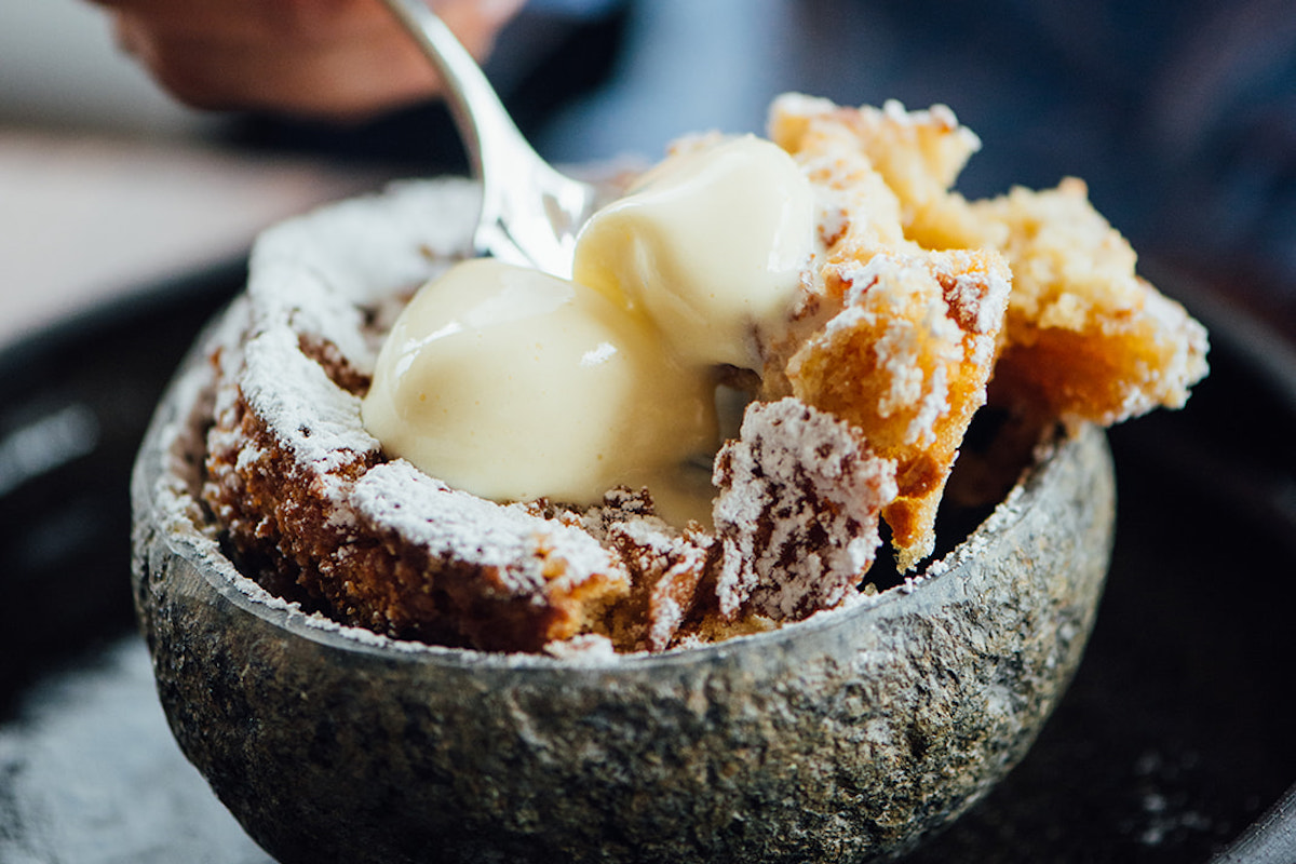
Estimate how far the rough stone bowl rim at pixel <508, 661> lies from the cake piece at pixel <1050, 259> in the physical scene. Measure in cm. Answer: 9.6cm.
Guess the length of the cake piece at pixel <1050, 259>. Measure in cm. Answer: 6.9cm.
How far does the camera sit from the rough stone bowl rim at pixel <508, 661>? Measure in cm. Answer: 19.2cm.
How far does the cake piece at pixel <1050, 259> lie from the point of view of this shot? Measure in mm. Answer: 235mm.
